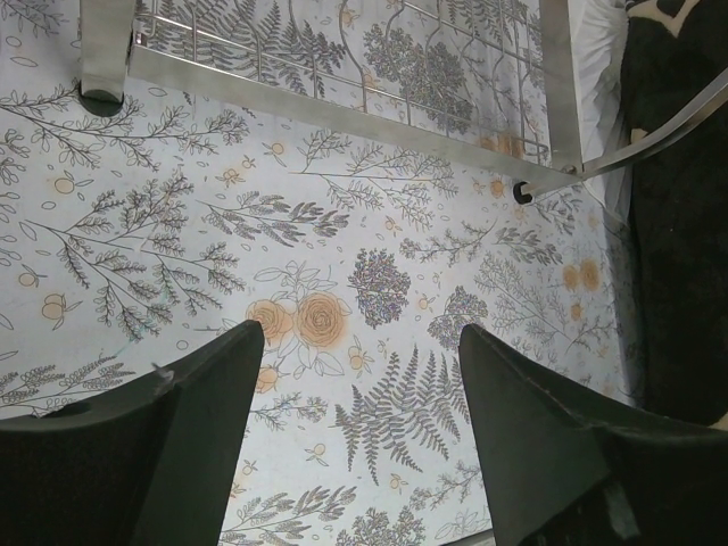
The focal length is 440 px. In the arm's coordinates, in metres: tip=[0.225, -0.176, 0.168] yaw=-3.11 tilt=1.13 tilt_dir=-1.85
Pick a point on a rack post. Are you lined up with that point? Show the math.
Rack post: pixel (107, 19)
Spot straight below the gripper: (220, 341)
Error right in the image ≈ -0.080 m
Error up in the image ≈ 0.140 m
Image right, in the arm's axes = (cos(yaw), sin(yaw)) = (cos(-3.11), sin(-3.11)) = (-1.000, -0.032)
Image up, in the arm's axes = (-sin(yaw), cos(yaw)) = (0.032, -1.000)
Move = error right * image right + error up * image up = -0.080 * (-1.000, -0.032) + 0.140 * (0.032, -1.000) = (0.084, -0.137) m
Target = tip + move = (0.225, -0.176) + (0.084, -0.137) = (0.309, -0.313) m
Length of the move = sqrt(0.084^2 + (-0.137)^2) = 0.161 m
Lined up (within 0.02 m)? 0.161 >= 0.02, so no
